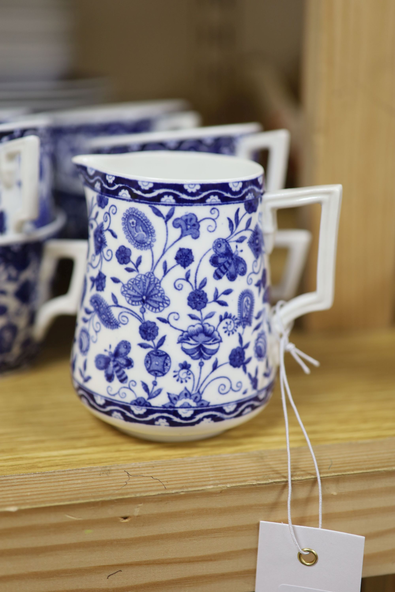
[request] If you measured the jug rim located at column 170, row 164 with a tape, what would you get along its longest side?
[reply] roughly 6.3 cm
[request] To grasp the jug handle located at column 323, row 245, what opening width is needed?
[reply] roughly 2.2 cm
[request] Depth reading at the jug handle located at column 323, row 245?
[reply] roughly 27.5 cm
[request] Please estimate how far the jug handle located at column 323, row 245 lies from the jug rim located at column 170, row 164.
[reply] roughly 6.0 cm
